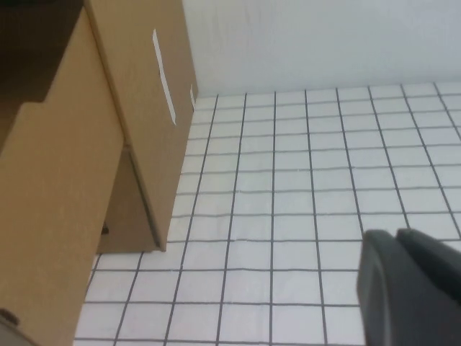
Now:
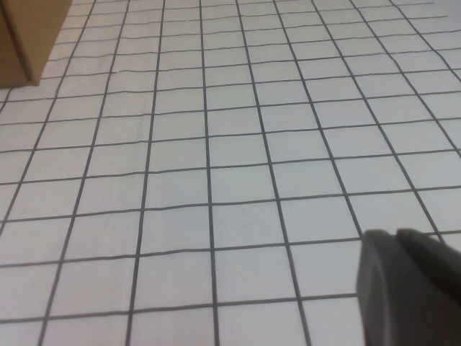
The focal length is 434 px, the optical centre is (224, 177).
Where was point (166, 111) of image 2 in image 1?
[284, 300]
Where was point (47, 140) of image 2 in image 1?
[176, 327]
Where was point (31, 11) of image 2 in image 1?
[162, 183]
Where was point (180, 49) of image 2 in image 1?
[293, 212]
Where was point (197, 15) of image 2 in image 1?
[307, 165]
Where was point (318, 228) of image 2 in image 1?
out of view
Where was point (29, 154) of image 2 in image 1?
[162, 345]
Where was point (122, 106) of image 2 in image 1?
[242, 288]
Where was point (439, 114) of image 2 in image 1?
out of view
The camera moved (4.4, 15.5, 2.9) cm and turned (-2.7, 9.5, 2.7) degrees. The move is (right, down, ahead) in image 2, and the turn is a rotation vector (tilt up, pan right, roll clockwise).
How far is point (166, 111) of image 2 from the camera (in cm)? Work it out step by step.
Same point in image 1: (284, 300)
Lens distortion: small
With the camera's turn undone = (284, 300) rotated by (2.7, -9.5, -2.7) degrees = (217, 276)
Disparity in y = 276 - 111 = 165 px
Pixels from centre = 276 - 177 = 99 px
Depth = (focal length * move down - pixels from centre * move ahead) / disparity = (434 * 15.5 - 99 * 2.9) / 165 = (6727 - 287.1) / 165 = 6439.9 / 165 = 39.0 cm
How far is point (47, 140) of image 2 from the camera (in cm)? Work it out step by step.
Same point in image 1: (176, 327)
Lens distortion: small
With the camera's turn undone = (176, 327) rotated by (2.7, -9.5, -2.7) degrees = (109, 313)
Disparity in y = 313 - 140 = 173 px
Pixels from centre = 313 - 177 = 136 px
Depth = (focal length * move down - pixels from centre * move ahead) / disparity = (434 * 15.5 - 136 * 2.9) / 173 = (6727 - 394.4) / 173 = 6332.6 / 173 = 36.6 cm
